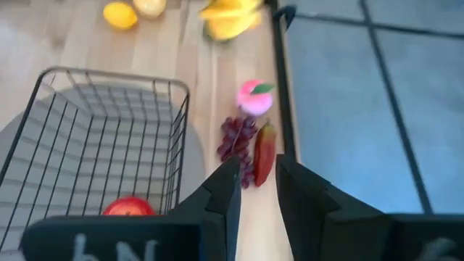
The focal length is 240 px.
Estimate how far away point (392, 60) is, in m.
1.824
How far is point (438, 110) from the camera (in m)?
1.714
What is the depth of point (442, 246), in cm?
3.5
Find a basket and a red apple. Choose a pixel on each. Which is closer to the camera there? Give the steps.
Basket: at (96, 153), depth: about 43.8 cm
Red apple: at (131, 206), depth: about 35.8 cm
Compare the depths: 35.8 < 43.8
Answer: red apple
